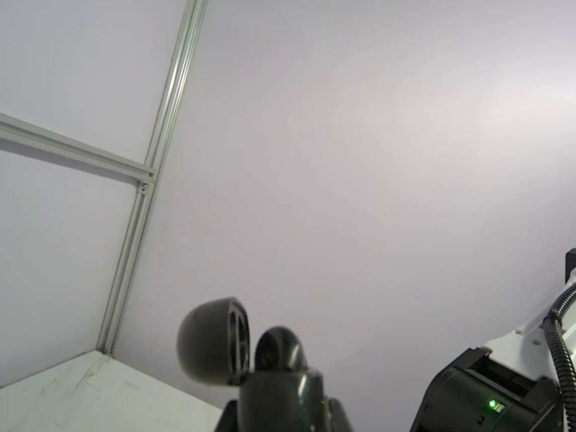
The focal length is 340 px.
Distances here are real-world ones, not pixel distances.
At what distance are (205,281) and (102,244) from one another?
0.23 meters

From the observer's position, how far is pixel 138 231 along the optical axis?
78.9 centimetres

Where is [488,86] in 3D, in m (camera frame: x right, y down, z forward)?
(0.388, -0.234, 0.675)

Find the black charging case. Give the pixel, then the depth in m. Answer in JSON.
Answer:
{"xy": [282, 427], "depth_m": 0.072}

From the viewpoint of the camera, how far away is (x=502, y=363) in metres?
0.26

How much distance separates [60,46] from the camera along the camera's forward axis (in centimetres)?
52.8

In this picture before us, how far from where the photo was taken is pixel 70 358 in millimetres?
714

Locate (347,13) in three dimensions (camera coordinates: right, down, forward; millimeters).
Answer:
(124, -398, 737)

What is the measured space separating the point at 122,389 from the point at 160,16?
2.292 ft

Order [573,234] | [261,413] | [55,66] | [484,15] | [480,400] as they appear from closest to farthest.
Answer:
1. [261,413]
2. [480,400]
3. [55,66]
4. [573,234]
5. [484,15]

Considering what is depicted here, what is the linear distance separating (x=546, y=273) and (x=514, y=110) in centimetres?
29.4

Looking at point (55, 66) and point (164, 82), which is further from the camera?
point (164, 82)

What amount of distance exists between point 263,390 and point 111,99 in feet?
2.30

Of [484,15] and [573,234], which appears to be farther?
[484,15]

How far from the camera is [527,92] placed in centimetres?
66.1

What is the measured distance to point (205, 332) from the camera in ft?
0.29

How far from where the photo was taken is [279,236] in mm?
740

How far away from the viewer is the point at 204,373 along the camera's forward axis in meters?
0.09
